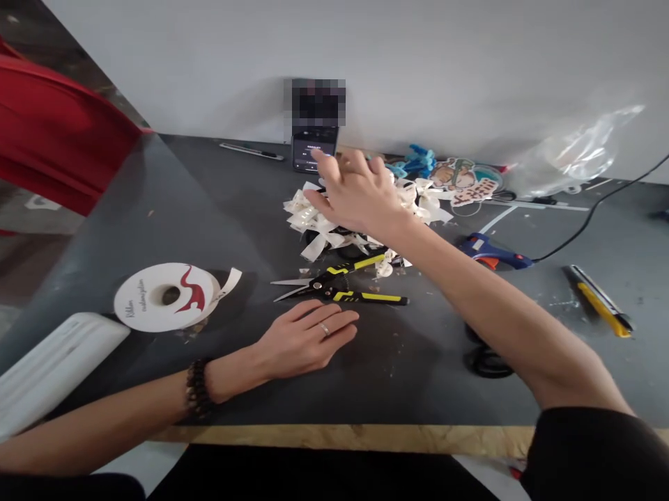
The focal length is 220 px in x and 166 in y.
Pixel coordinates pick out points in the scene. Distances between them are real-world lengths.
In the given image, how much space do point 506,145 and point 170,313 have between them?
0.63 meters

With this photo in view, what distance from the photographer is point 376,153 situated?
0.46 m

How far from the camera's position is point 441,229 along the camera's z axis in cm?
40.8

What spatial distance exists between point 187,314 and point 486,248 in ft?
1.53

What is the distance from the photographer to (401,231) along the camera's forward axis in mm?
243

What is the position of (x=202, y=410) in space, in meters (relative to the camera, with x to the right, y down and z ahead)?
(-0.138, 0.221, 0.219)

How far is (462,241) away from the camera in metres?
0.39

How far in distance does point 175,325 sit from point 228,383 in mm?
115

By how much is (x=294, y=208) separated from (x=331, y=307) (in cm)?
21.0

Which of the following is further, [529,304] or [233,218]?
[233,218]

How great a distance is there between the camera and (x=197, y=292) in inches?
11.14

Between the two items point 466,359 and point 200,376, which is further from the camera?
point 466,359

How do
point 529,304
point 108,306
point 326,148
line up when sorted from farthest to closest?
point 326,148 → point 108,306 → point 529,304

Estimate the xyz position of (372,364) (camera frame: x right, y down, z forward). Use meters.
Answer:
(0.051, 0.205, 0.293)

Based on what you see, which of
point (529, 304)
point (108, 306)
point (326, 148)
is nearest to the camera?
point (529, 304)

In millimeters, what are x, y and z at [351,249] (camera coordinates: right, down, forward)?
(27, -2, 363)

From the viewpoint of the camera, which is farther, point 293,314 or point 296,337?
point 293,314

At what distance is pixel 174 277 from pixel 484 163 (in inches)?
23.90

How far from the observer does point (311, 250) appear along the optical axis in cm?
34.6

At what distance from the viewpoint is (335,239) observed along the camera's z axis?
0.34 m

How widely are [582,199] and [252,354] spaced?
72.8 centimetres

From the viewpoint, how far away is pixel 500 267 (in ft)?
1.24

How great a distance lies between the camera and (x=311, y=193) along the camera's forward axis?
30.3cm
